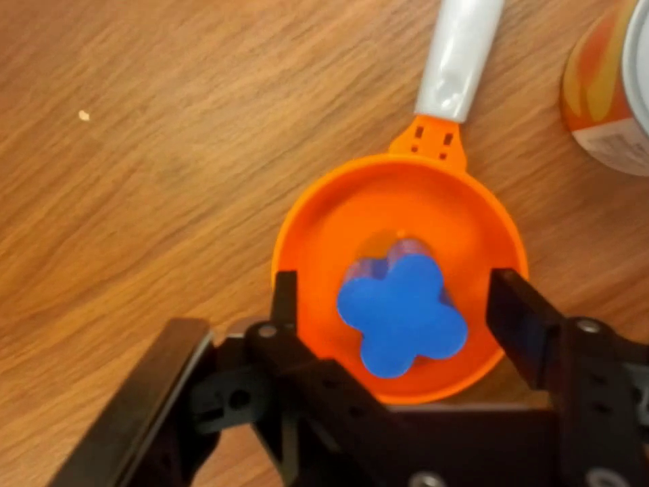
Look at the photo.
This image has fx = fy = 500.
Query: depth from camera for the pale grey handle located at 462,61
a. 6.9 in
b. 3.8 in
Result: a. 6.9 in
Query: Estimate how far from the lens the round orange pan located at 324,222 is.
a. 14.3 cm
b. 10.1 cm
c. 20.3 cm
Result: c. 20.3 cm
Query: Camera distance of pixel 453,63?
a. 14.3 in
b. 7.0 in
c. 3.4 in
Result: b. 7.0 in
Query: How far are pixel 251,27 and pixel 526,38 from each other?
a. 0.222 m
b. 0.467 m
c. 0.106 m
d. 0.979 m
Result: c. 0.106 m
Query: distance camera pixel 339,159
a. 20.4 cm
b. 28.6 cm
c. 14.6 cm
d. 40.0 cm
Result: a. 20.4 cm
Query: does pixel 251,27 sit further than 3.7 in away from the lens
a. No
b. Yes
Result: b. Yes
